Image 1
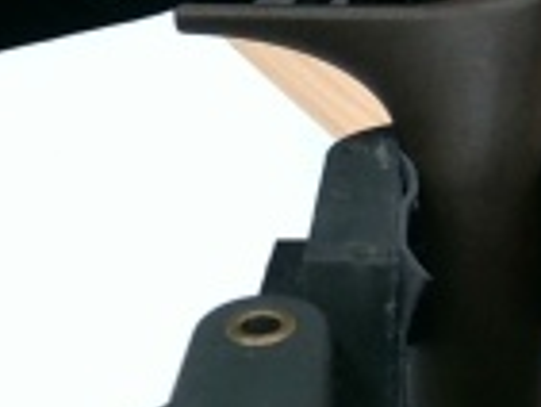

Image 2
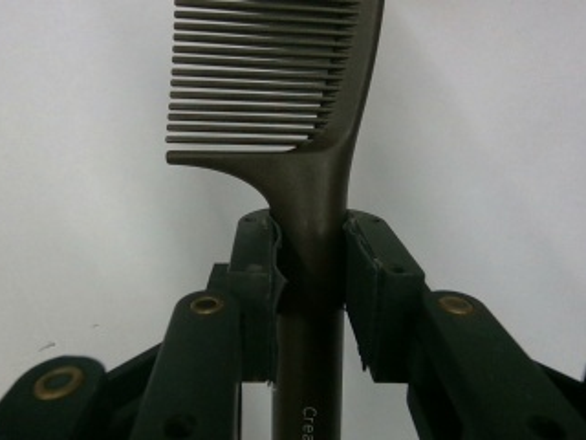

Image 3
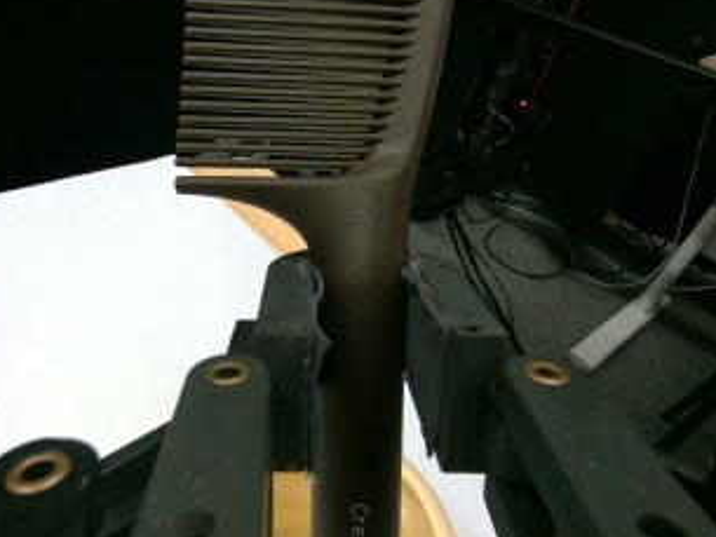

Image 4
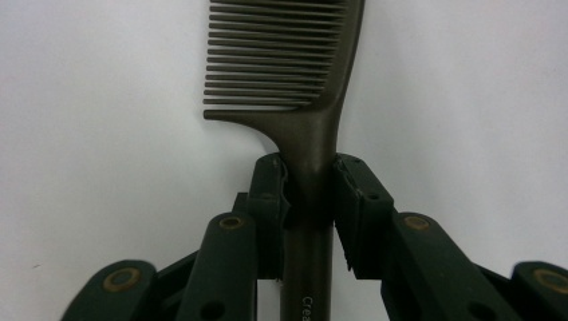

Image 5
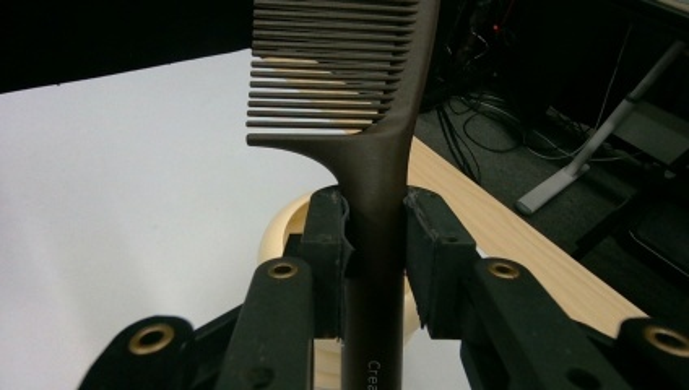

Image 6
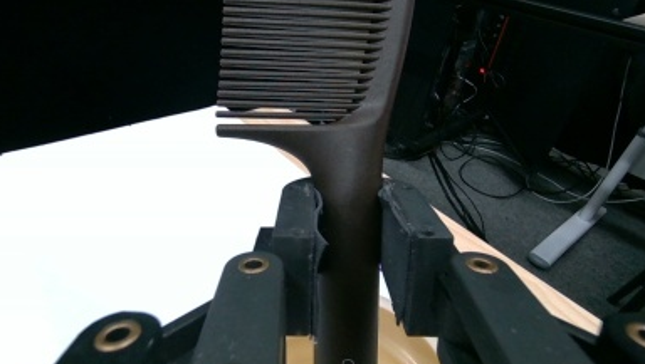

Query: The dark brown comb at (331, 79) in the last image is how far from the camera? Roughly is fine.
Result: Approximately 8 cm.
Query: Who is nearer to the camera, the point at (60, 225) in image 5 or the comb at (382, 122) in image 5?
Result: The comb at (382, 122) in image 5 is in front.
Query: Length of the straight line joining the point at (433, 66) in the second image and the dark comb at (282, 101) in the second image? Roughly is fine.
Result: Roughly 13 cm.
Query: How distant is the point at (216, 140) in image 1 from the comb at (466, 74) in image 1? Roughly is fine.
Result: Estimated: 34 cm.
